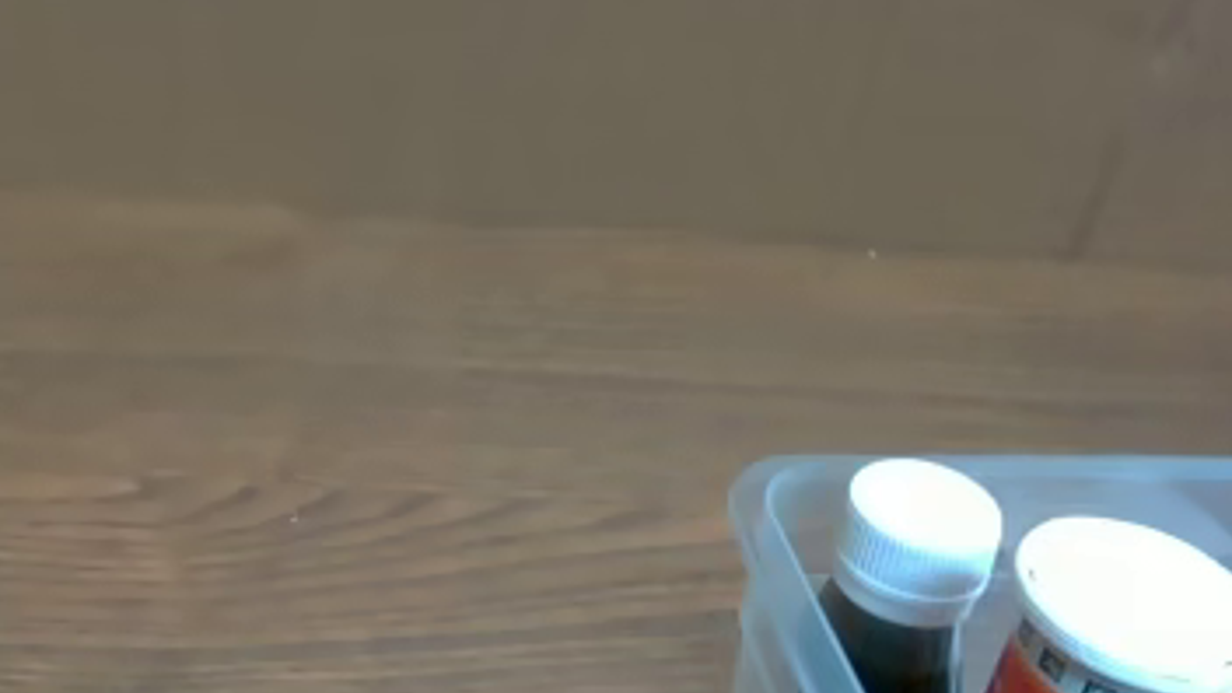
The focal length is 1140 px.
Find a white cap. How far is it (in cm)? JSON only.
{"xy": [918, 551], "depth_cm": 21.5}
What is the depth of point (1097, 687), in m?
0.158
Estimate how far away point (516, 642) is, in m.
0.342
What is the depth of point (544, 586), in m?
0.365
